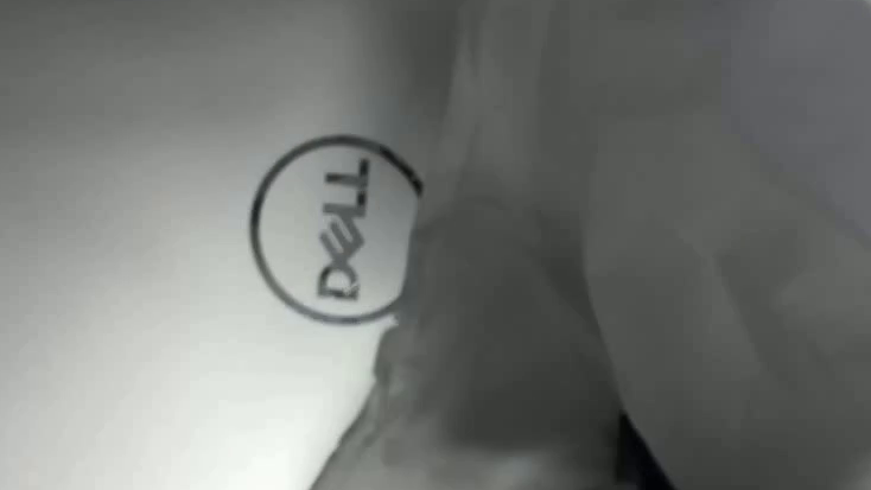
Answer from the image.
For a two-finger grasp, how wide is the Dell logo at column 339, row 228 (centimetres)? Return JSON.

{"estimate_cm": 3.3}

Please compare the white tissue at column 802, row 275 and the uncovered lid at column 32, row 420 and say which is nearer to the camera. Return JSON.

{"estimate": "white tissue"}

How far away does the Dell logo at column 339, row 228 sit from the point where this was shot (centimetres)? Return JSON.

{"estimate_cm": 17.6}

